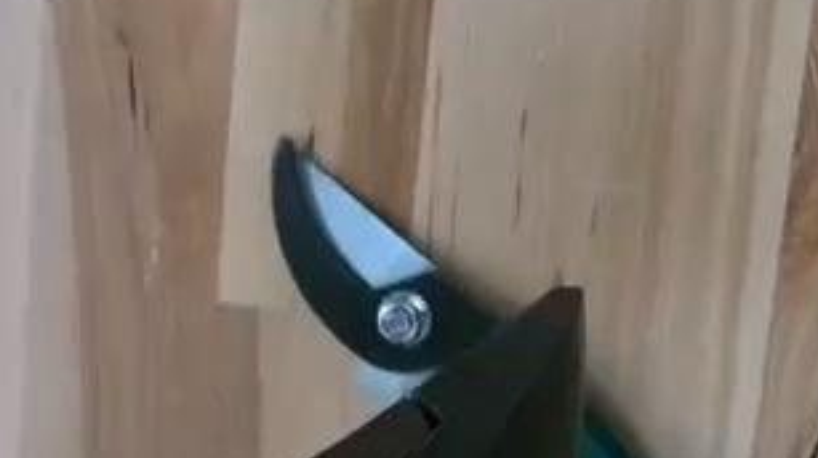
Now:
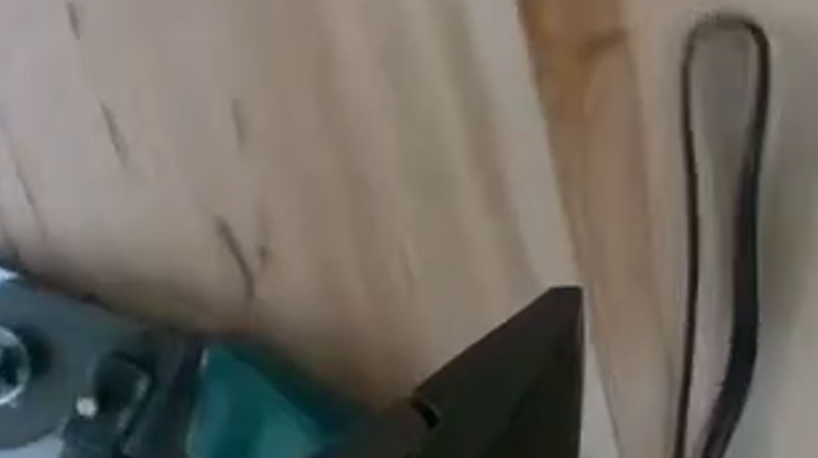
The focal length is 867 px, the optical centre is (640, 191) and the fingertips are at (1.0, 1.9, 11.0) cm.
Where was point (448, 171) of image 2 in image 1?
[707, 292]
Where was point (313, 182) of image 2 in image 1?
[623, 267]
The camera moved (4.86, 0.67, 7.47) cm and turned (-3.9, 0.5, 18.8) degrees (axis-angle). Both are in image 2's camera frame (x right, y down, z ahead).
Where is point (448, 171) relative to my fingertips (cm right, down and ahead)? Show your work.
Same point in image 1: (707, 292)
Lens distortion: small
With the camera's turn undone = (707, 292) rotated by (3.9, -0.5, -18.8) degrees = (718, 208)
Shift in x = 718 − 448 = 270 px
Pixels from centre = 718 − 640 = 78 px
Depth = (focal length × move right − pixels from centre × move ahead) / shift = (867 × 4.86 − 78 × 7.47) / 270 = (4213.62 − 582.66) / 270 = 3630.96 / 270 = 13.4 cm
Right of the camera = (x − centre x) × depth / focal length = (448 − 640) × 13.4 / 867 = -3.0 cm
Down from the camera = (y − centre y) × depth / focal length = (171 − 191) × 13.4 / 867 = -0.3 cm
From the fingertips = (right, down, depth) − fingertips = (-3.0, -0.3, 13.4) − (1.0, 1.9, 11.0) = (-4.0, -2.2, 2.4) cm
Would the fingertips close on that exact spot? no
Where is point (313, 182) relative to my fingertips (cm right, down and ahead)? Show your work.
Same point in image 1: (623, 267)
Lens distortion: small
With the camera's turn undone = (623, 267) rotated by (3.9, -0.5, -18.8) degrees = (631, 211)
Shift in x = 631 − 313 = 318 px
Pixels from centre = 631 − 640 = -9 px
Depth = (focal length × move right − pixels from centre × move ahead) / shift = (867 × 4.86 − (-9) × 7.47) / 318 = (4213.62 − (-67.23)) / 318 = 4280.85 / 318 = 13.5 cm
Right of the camera = (x − centre x) × depth / focal length = (313 − 640) × 13.5 / 867 = -5.1 cm
Down from the camera = (y − centre y) × depth / focal length = (182 − 191) × 13.5 / 867 = -0.1 cm
From the fingertips = (right, down, depth) − fingertips = (-5.1, -0.1, 13.5) − (1.0, 1.9, 11.0) = (-6.1, -2.0, 2.5) cm
Would the fingertips close on that exact spot? no
